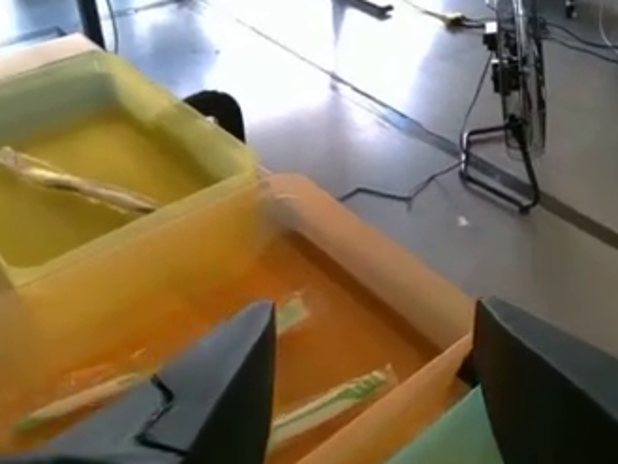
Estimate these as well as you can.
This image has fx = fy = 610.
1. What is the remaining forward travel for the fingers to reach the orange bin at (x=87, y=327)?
23.8 centimeters
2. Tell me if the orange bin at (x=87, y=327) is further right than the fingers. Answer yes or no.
no
